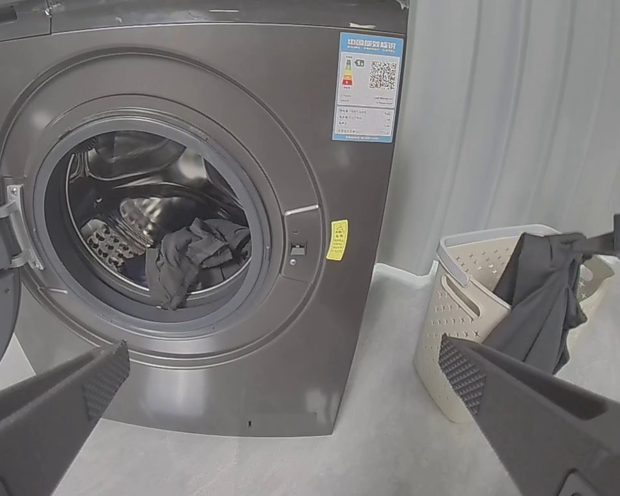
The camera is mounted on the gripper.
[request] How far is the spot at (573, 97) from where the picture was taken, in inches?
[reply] Its depth is about 34.2 inches.
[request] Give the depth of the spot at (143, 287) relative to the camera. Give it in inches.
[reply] I'd say 20.5 inches.
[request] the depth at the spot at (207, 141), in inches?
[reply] 12.9 inches or so.
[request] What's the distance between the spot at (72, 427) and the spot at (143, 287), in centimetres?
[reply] 50.3 centimetres or so.
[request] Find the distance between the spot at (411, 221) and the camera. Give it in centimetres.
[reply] 108.8 centimetres or so.
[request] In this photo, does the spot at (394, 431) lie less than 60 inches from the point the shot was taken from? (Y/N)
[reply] Y
